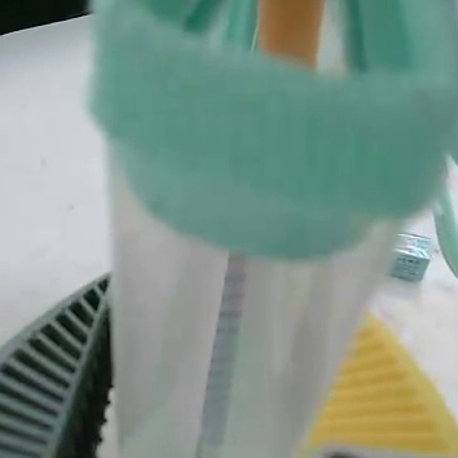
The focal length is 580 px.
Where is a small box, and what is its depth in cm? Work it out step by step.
Pixel: (413, 247)
Edges: (406, 280), (416, 234)
Apparent size = sqrt((416 - 406)^2 + (280 - 234)^2) = 47 px
Real size: about 2.2 cm
Depth = focal length * real size / apparent size = 580 * 2.2 / 47 = 27.1 cm
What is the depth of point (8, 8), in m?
0.61
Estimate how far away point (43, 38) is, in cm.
46.1
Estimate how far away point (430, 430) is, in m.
0.09
